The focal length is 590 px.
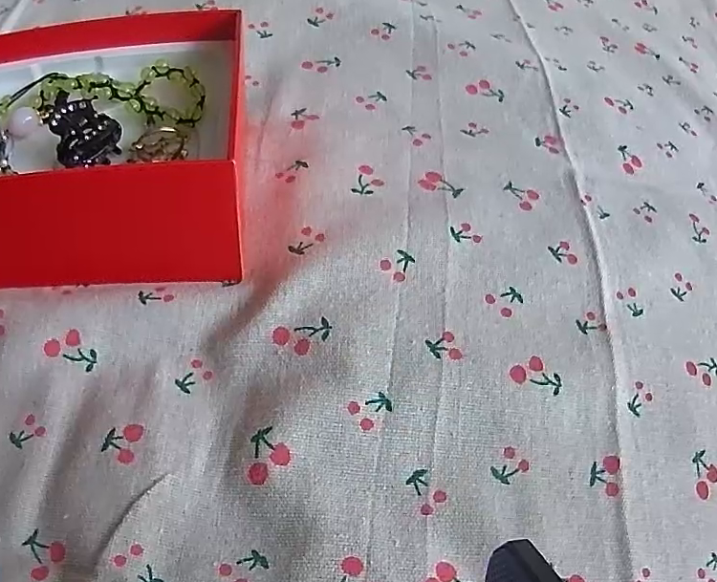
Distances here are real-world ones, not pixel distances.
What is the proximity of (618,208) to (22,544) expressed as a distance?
0.855 ft

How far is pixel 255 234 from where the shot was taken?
214 millimetres

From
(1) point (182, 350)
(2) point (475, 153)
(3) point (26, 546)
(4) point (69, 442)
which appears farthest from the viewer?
(2) point (475, 153)

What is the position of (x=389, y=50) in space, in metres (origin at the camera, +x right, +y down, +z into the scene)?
(0.020, -0.123, 0.283)

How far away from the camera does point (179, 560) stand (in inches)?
5.62

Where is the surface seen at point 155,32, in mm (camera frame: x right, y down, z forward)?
(-76, -107, 211)

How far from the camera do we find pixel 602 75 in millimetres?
300

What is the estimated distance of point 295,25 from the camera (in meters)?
0.287

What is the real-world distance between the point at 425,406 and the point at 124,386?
0.097m

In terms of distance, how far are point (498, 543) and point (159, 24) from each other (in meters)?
0.221

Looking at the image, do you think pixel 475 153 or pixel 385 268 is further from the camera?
pixel 475 153

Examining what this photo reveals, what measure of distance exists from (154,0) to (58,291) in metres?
0.193

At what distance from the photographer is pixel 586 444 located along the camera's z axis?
7.13 inches

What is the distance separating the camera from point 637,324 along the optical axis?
0.209m

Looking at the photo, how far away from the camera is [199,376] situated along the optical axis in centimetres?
18.1

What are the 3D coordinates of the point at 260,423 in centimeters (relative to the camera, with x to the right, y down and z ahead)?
(-2.9, 4.0, 17.2)

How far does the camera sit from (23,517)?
0.477ft

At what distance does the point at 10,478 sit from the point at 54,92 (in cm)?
14.5

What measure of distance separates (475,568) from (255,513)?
0.066 meters

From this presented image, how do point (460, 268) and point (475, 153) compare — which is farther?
point (475, 153)

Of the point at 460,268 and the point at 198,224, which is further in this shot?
the point at 460,268

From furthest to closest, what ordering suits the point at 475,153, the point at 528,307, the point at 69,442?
1. the point at 475,153
2. the point at 528,307
3. the point at 69,442

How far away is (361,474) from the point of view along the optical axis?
168mm
